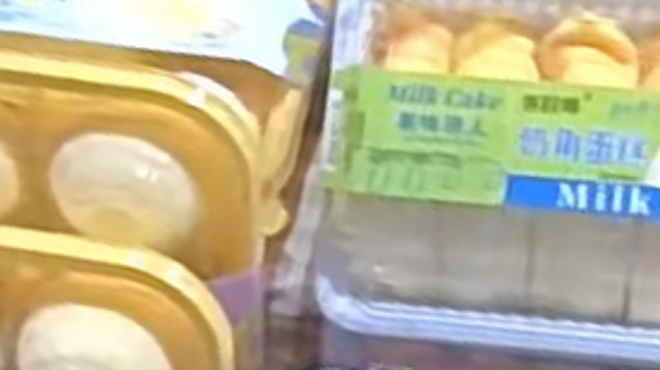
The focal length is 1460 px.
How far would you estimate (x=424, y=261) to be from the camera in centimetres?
49.2

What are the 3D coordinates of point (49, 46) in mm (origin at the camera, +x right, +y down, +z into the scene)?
(-118, -58, 606)

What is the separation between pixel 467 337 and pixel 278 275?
9.4 centimetres

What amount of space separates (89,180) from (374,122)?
0.095 metres

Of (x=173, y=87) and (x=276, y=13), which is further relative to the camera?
(x=276, y=13)

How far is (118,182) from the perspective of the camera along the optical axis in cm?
46.7

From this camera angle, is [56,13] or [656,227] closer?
[656,227]

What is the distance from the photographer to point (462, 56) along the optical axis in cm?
50.4

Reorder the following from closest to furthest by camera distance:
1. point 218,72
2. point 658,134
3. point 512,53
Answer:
point 658,134 → point 512,53 → point 218,72

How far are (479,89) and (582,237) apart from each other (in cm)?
5.9

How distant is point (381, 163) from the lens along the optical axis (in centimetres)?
46.1

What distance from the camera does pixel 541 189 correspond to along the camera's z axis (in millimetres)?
459

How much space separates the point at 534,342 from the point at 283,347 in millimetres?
111

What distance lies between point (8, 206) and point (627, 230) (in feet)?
0.671

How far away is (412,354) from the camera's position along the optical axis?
51.6 cm

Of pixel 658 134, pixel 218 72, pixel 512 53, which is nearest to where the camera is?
pixel 658 134

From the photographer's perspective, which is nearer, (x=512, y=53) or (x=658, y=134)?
(x=658, y=134)

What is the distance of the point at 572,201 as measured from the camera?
0.457 m

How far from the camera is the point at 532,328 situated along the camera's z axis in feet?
1.624

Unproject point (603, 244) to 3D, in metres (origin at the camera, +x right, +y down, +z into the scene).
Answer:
(0.088, 0.019, 0.474)

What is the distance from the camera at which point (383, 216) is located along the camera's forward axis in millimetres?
478

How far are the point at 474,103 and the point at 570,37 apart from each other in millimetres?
55

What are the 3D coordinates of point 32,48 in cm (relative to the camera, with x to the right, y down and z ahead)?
(-12.4, -5.7, 60.3)
